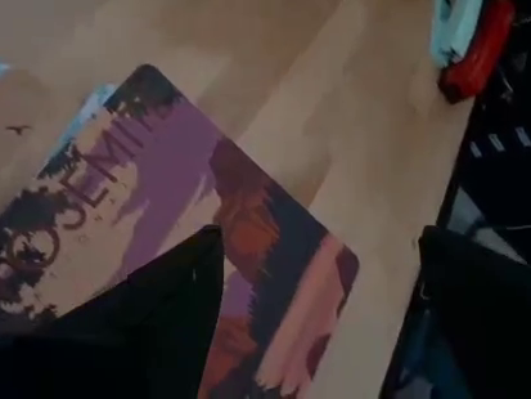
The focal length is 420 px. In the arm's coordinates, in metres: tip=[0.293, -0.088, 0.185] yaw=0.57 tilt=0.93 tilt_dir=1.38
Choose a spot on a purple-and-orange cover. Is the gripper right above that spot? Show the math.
Purple-and-orange cover: pixel (126, 232)
Where the gripper would land: (108, 265)
Offset right in the picture ≈ 0.007 m
Offset up in the picture ≈ 0.017 m
Picture right, in the arm's axes = (cos(yaw), sin(yaw)) = (cos(0.57), sin(0.57)) = (0.842, 0.540)
Picture up, in the arm's axes = (-sin(yaw), cos(yaw)) = (-0.540, 0.842)
Move = offset right × picture right + offset up × picture up = 0.007 × (0.842, 0.540) + 0.017 × (-0.540, 0.842) = (-0.003, 0.018) m
New position = tip + move = (0.293, -0.088) + (-0.003, 0.018) = (0.290, -0.070) m
Length of the move = √((-0.003)² + 0.018²) = 0.018 m
Lined up (within 0.02 m)? 0.018 < 0.02, so yes
